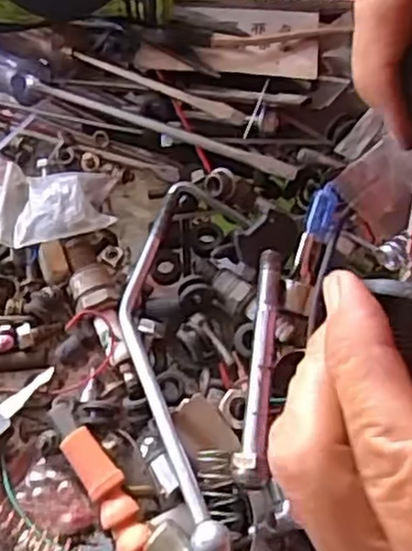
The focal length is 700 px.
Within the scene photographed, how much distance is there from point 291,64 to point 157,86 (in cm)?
6.8

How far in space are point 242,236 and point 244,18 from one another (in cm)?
11.7

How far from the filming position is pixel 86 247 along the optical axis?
1.085ft

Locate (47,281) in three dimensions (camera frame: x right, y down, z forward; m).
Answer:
(-0.075, 0.002, 0.328)

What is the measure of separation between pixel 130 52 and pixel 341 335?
0.786 feet

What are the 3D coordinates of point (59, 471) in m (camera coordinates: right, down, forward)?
(-0.062, 0.081, 0.304)

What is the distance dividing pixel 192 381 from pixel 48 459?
0.070 meters

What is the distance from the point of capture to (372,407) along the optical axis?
0.528 feet

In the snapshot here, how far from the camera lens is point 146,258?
0.326 metres

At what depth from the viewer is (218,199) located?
1.108ft

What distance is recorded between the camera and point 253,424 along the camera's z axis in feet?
0.936

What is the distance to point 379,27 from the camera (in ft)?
0.588

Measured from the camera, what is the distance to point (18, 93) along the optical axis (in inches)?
14.09

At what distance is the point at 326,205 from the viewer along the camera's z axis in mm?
326

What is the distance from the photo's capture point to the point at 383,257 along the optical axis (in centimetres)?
32.2

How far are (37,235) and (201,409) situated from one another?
10.8 cm

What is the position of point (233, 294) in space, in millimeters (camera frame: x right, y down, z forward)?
(12, 8, 322)
